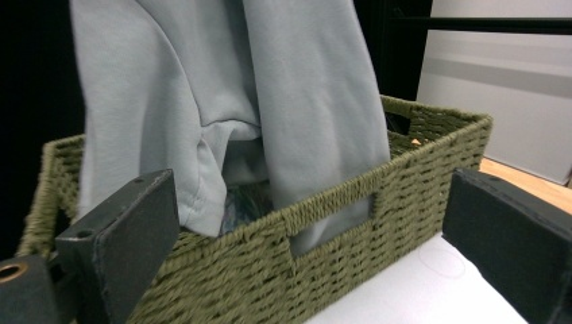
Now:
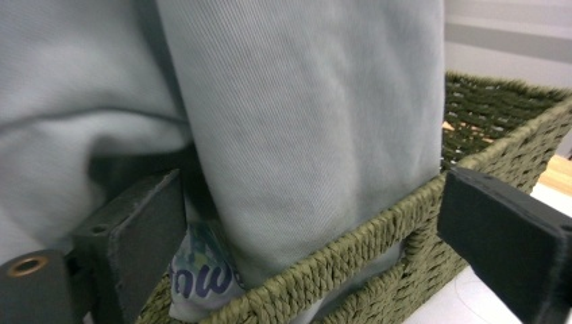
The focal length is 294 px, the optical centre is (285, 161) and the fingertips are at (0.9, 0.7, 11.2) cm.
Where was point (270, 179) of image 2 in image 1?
[295, 152]
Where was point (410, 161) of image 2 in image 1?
[369, 151]
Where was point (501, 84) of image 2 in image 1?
[445, 111]
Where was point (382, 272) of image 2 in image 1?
[358, 222]
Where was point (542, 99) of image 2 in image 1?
[470, 121]
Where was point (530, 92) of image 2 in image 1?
[462, 116]
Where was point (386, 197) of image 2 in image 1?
[355, 171]
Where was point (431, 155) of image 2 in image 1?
[382, 149]
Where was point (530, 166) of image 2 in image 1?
[461, 165]
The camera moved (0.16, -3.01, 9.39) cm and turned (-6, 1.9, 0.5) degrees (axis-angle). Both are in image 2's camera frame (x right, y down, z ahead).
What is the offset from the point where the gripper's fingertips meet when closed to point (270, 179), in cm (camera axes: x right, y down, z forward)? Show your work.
Match in image 1: (295, 152)
Lens distortion: small
Corrected for the turn = (295, 152) rotated by (6, -1.9, -0.5) degrees = (285, 121)
Disparity in y = 121 - 179 = -58 px
Pixels from centre = 121 - 161 = -40 px
Depth = (focal length × move down - pixels from centre × move ahead) / disparity = (294 × (-3.01) - (-40) × 9.39) / (-58) = (-884.94 - (-375.6)) / (-58) = -509.34 / (-58) = 8.8 cm
Right of the camera = (x - centre x) × depth / focal length = (270 - 285) × 8.8 / 294 = -0.4 cm
Down from the camera = (y - centre y) × depth / focal length = (179 - 161) × 8.8 / 294 = 0.5 cm
From the fingertips = (right, down, depth) - fingertips = (-0.4, 0.5, 8.8) - (0.9, 0.7, 11.2) = (-1.3, -0.2, -2.4) cm
If I closed now, would that point be between the fingertips? yes
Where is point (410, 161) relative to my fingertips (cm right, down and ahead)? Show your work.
Match in image 1: (369, 151)
Lens distortion: small
Corrected for the turn = (369, 151) rotated by (6, -1.9, -0.5) degrees = (359, 119)
Disparity in x = 359 - 410 = -51 px
Pixels from centre = 359 - 285 = 74 px
Depth = (focal length × move right - pixels from centre × move ahead) / disparity = (294 × 0.16 - 74 × 9.39) / (-51) = (47.04 - 694.86) / (-51) = -647.82 / (-51) = 12.7 cm
Right of the camera = (x - centre x) × depth / focal length = (410 - 285) × 12.7 / 294 = 5.4 cm
Down from the camera = (y - centre y) × depth / focal length = (161 - 161) × 12.7 / 294 = 0.0 cm
From the fingertips = (right, down, depth) - fingertips = (5.4, 0.0, 12.7) - (0.9, 0.7, 11.2) = (4.5, -0.7, 1.5) cm
If I closed now, would that point be between the fingertips? no
